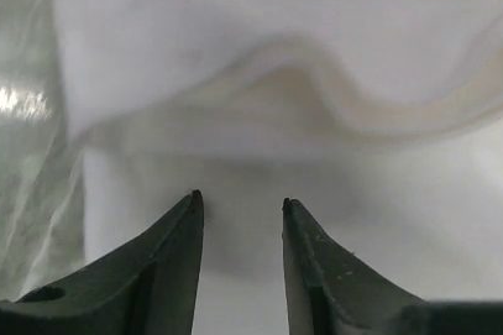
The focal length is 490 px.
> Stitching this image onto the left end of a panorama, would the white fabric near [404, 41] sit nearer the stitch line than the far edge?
Yes
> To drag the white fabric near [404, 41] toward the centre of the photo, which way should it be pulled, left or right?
Left
